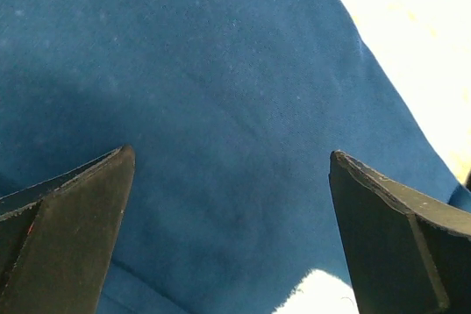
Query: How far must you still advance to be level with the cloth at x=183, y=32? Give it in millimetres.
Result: 51 millimeters.
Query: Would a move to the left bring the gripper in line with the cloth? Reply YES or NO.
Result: YES.
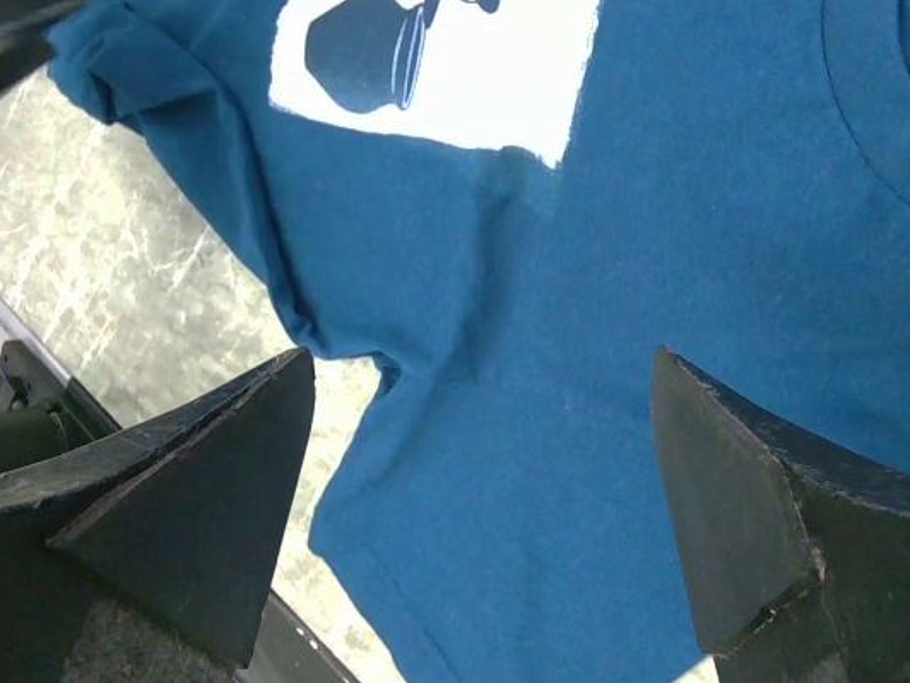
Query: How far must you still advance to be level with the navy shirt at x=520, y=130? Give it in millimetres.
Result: 147 millimeters.
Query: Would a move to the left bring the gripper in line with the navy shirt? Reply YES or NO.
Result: NO.
